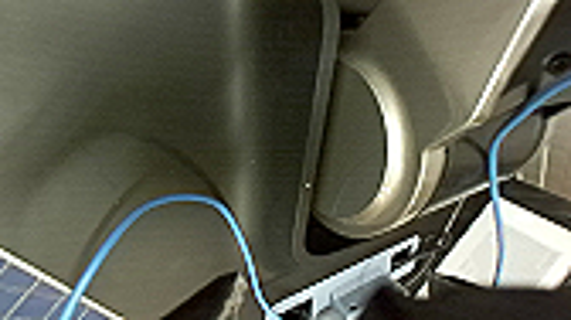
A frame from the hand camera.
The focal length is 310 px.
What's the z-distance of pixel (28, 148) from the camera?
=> 13cm
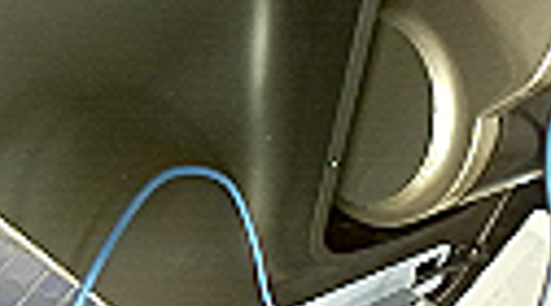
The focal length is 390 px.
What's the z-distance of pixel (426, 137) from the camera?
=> 18cm
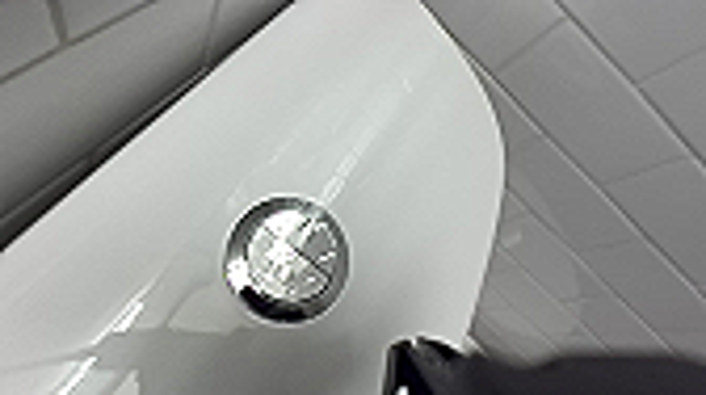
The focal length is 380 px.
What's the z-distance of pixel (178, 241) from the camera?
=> 16cm
